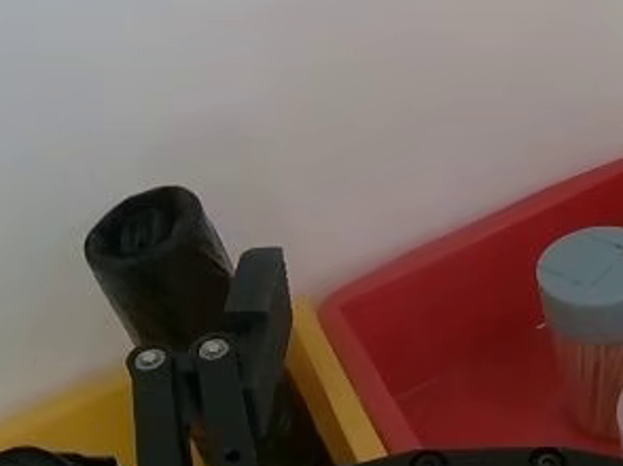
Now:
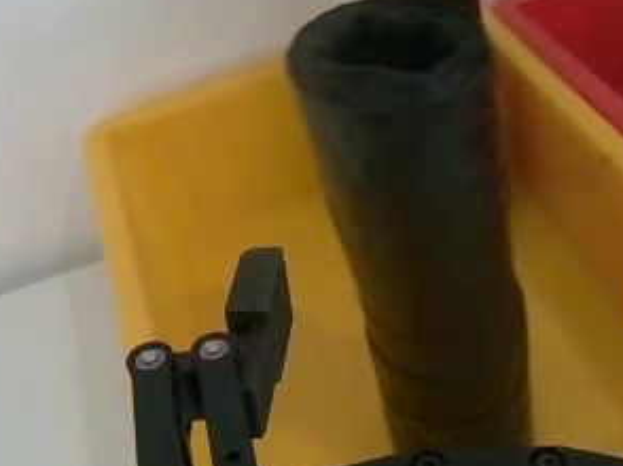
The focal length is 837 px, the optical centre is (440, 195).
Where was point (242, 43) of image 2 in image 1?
[69, 367]
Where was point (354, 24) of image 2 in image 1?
out of view
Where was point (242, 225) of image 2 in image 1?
out of view
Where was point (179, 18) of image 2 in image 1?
out of view
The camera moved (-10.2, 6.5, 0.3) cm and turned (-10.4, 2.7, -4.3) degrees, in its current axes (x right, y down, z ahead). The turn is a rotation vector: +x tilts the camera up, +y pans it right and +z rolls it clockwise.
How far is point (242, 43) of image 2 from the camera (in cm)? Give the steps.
Same point in image 1: (69, 367)
Lens distortion: small
With the camera's turn undone = (69, 367) rotated by (10.4, -2.7, 4.3) degrees = (21, 185)
Disparity in x = 21 - 242 = -221 px
Pixels from centre = 21 - 440 = -419 px
Depth = (focal length * move right - pixels from centre * move ahead) / disparity = (837 * (-10.2) - (-419) * 0.3) / (-221) = (-8537.4 - (-125.7)) / (-221) = -8411.7 / (-221) = 38.1 cm
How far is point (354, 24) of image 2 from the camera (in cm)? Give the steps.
Same point in image 1: out of view, so can't triangulate
Depth ~ 19.7 cm
